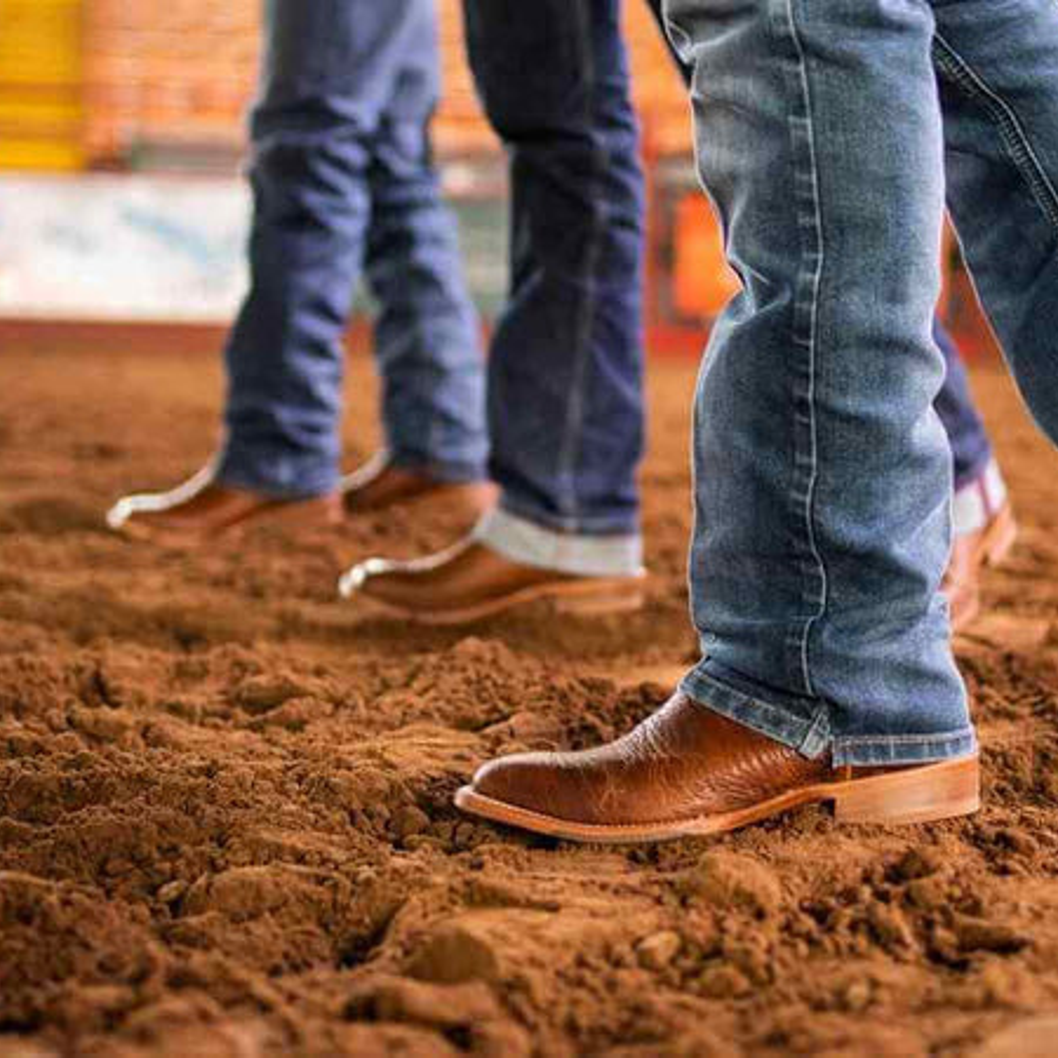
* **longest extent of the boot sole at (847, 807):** 0.30 m
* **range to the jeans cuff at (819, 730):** 1.36 m
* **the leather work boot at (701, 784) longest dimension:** 0.30 m
